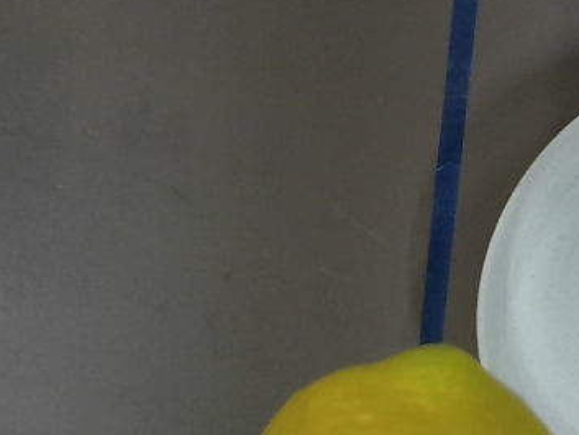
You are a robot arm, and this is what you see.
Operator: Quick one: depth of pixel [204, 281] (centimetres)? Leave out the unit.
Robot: 32.1
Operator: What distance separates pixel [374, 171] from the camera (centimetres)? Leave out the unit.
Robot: 31.4
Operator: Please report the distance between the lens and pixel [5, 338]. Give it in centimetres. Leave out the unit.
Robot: 32.5
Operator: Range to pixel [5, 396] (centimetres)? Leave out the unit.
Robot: 32.8
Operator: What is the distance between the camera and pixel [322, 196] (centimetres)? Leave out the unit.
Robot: 31.6
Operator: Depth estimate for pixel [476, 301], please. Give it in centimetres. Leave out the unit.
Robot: 32.2
